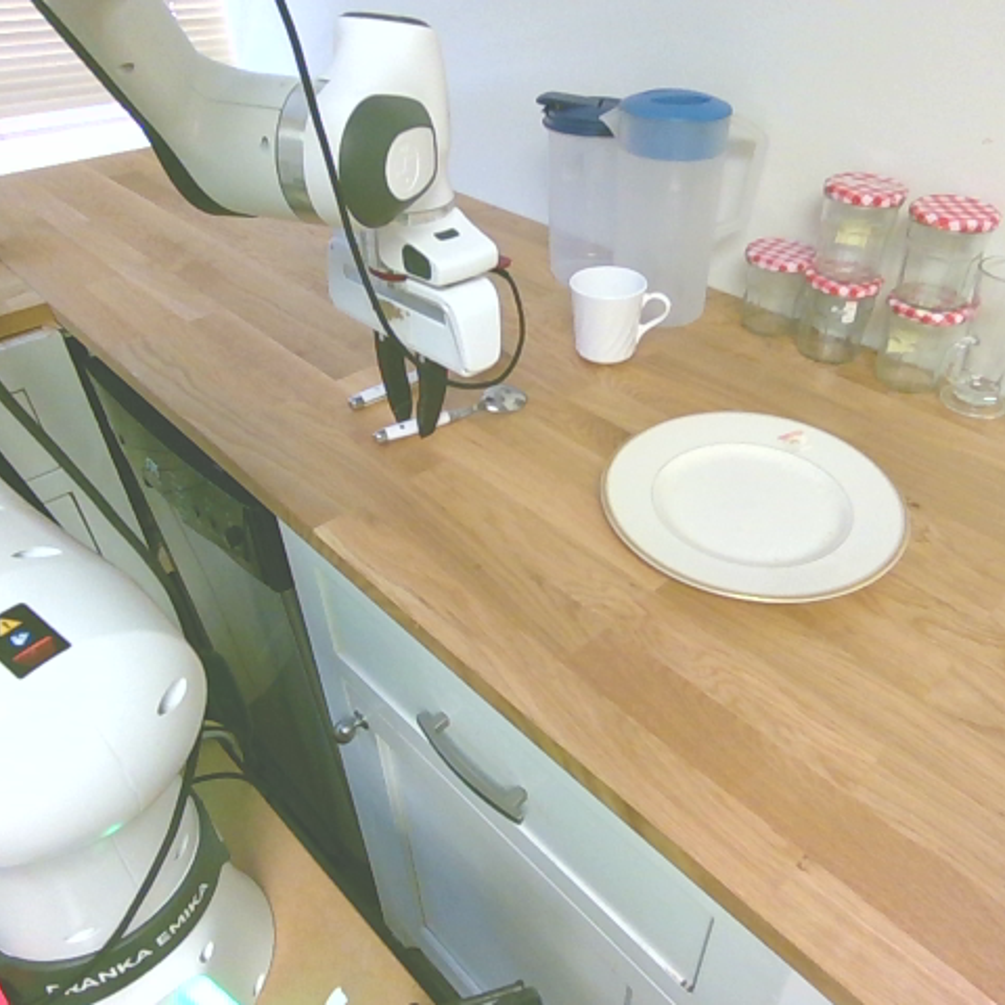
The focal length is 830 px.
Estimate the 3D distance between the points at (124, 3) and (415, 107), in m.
0.20
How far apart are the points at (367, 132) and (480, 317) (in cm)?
17.3
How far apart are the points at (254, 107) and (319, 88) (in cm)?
4.4
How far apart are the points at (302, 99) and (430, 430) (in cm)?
31.3
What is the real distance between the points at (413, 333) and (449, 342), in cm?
4.8
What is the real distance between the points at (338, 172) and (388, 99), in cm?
6.1
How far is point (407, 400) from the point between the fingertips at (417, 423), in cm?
2.7
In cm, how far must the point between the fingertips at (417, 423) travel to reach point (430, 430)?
3.5
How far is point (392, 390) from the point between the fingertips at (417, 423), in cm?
4.0
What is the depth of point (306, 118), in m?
0.52
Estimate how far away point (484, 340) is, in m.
0.67
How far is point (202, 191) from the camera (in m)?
0.57
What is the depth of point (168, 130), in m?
0.53
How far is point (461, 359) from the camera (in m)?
0.67
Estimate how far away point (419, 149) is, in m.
0.57
